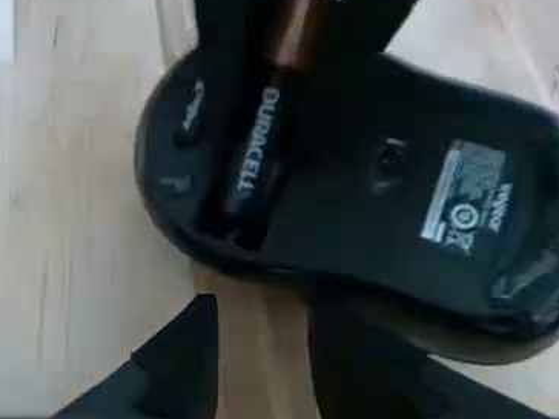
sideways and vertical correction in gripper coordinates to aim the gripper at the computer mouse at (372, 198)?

right 2.3 centimetres, up 2.5 centimetres

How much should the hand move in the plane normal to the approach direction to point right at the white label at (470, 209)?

right 4.4 centimetres, up 2.4 centimetres

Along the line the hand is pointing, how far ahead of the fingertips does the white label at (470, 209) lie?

0.8 centimetres

